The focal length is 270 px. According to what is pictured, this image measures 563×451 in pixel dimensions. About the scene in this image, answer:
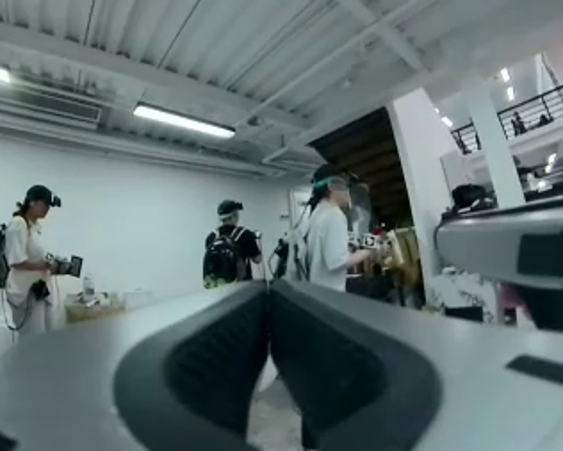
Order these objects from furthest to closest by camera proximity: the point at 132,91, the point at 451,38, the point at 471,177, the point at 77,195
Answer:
the point at 471,177 > the point at 77,195 > the point at 132,91 > the point at 451,38

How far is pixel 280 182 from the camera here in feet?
16.620

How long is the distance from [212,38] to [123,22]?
0.753m

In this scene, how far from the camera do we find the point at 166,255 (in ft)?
11.640

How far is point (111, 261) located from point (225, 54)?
2.783 m

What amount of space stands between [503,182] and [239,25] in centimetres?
252.9

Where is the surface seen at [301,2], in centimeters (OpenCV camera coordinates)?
(17.1, -162.1, 151.4)

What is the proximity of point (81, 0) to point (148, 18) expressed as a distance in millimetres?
547

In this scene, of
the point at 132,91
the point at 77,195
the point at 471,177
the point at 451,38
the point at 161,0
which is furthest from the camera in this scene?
the point at 471,177

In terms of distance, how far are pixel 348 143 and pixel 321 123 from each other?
2.417ft

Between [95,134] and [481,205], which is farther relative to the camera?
[95,134]

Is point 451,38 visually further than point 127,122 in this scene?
No

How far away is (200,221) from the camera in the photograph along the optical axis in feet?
12.837

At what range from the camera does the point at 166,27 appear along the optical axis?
1616 millimetres

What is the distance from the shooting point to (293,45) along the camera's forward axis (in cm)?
198.8

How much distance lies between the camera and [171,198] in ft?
11.927

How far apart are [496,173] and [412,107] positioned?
5.329 ft

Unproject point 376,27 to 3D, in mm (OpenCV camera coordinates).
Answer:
(759, -1454, 1590)

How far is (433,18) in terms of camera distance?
5.473 ft

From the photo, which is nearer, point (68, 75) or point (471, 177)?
point (68, 75)

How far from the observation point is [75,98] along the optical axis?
7.100ft

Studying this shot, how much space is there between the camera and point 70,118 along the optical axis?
7.566 feet

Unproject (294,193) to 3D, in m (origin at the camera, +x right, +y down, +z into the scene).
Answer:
(0.252, -0.592, 5.002)
